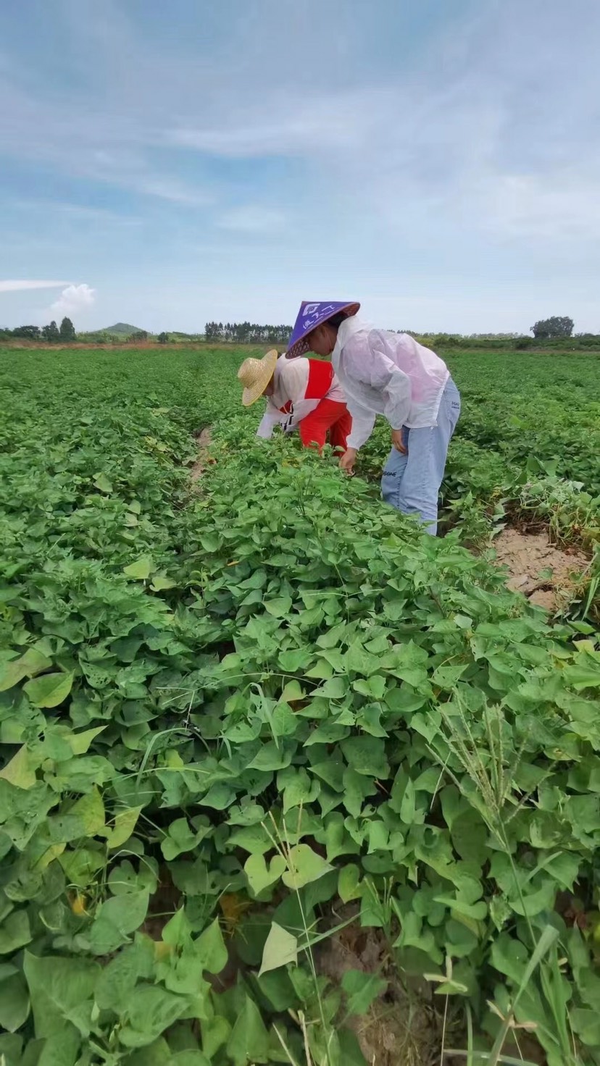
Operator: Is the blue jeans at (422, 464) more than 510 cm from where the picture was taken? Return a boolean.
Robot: False
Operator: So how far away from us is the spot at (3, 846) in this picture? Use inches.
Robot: 63.9
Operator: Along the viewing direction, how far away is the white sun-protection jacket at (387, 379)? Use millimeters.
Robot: 3492
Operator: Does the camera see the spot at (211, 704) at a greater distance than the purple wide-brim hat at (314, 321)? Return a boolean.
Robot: False
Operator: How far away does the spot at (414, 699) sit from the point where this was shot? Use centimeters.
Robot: 189.3
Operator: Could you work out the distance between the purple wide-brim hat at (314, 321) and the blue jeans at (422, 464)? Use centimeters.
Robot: 92.7
